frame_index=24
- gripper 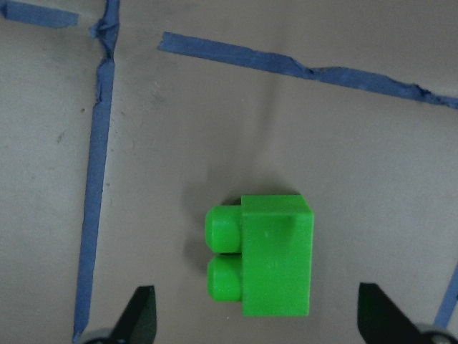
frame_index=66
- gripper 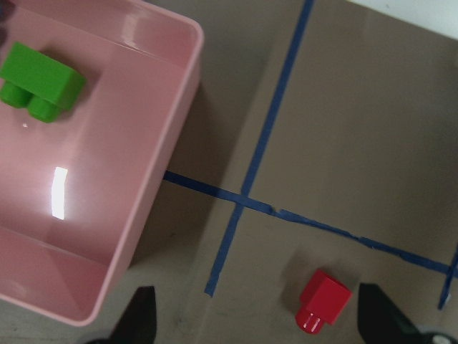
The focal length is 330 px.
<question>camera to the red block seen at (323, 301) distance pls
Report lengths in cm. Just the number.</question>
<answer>31.8</answer>
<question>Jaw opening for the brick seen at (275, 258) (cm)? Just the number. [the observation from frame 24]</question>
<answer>5.5</answer>
